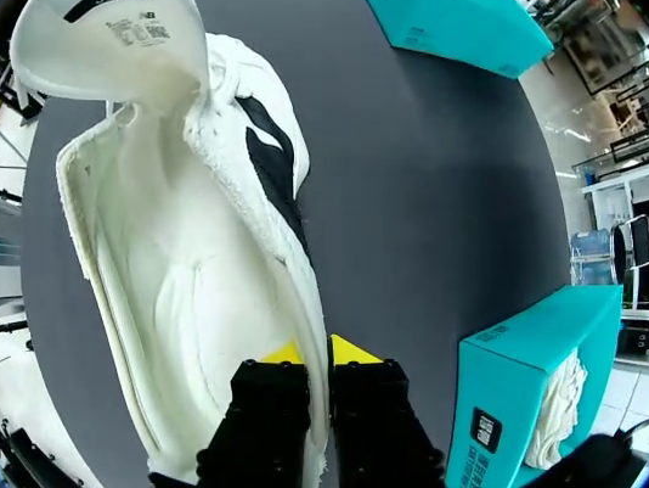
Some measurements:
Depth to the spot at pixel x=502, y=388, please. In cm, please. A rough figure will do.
19 centimeters
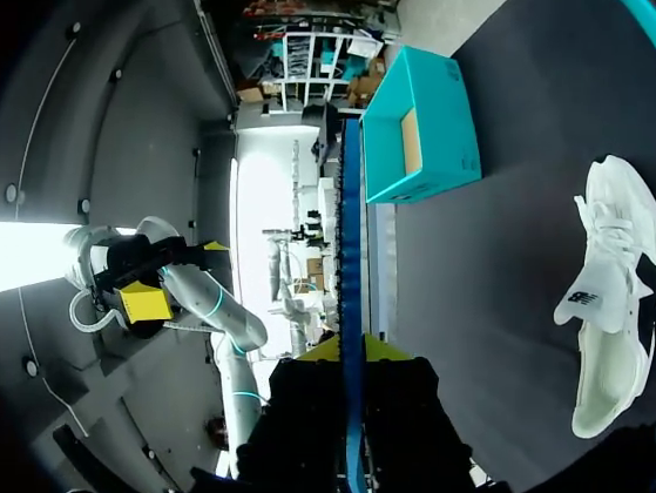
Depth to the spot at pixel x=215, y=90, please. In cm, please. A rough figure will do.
339 centimeters
